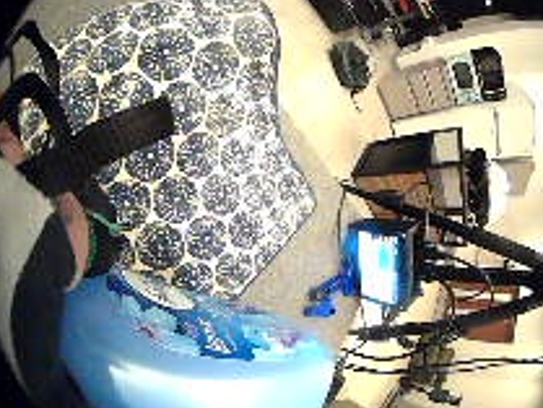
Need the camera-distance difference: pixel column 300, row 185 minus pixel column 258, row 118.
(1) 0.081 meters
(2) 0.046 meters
2
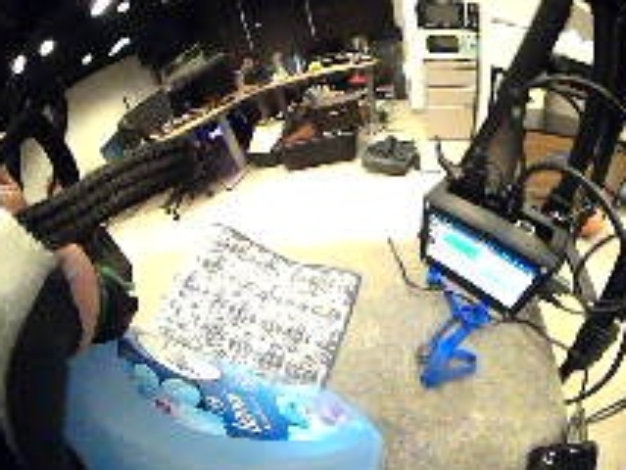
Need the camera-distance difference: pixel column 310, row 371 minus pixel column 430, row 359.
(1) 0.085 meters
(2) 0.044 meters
2
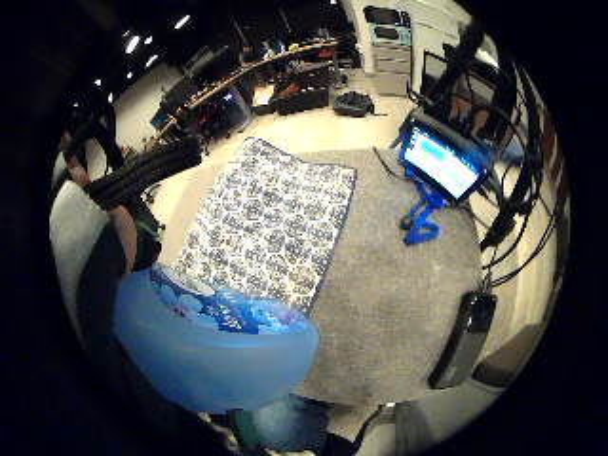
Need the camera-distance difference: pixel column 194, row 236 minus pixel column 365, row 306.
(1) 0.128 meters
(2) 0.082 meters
2
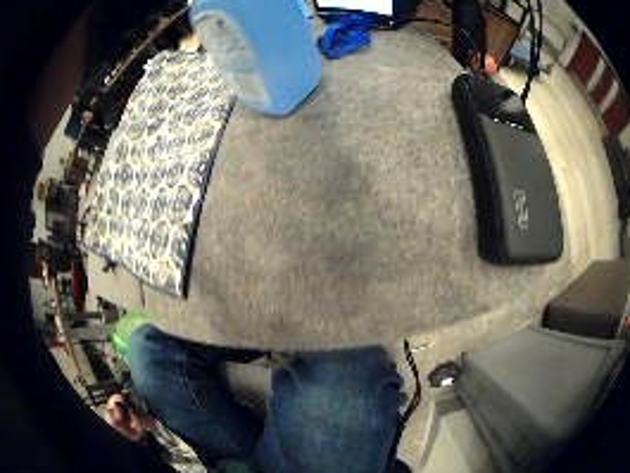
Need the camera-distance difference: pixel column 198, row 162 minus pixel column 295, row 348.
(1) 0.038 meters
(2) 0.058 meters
1
